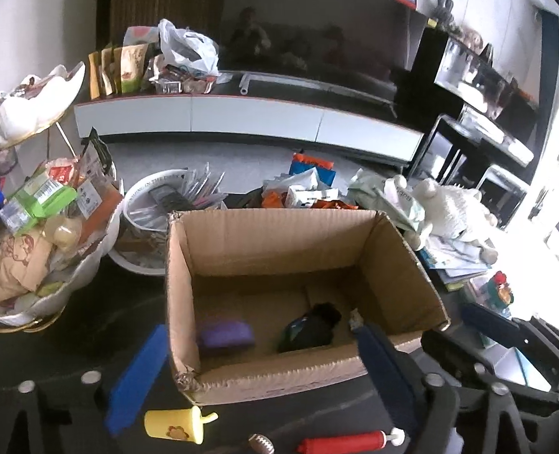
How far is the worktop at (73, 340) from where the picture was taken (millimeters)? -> 233 mm
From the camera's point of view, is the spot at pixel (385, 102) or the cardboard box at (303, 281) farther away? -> the spot at pixel (385, 102)
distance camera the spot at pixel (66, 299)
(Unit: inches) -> 7.7 in
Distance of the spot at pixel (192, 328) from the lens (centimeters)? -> 21.6 cm
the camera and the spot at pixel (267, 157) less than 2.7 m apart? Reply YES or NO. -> YES
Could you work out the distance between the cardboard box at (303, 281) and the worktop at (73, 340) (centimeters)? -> 31.9 cm
